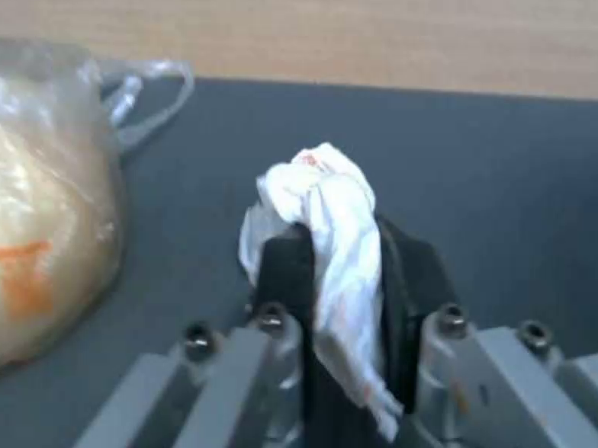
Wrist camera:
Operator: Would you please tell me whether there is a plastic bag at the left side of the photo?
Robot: Yes, there is.
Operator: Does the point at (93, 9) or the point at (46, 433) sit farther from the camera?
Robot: The point at (93, 9).
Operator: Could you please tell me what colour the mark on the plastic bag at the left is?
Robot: The mark on the bag is orange.
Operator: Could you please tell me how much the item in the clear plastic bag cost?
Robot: Sorry, the photo can't tell me that.
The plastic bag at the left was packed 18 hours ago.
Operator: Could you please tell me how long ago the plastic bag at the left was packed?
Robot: 18 hours ago.
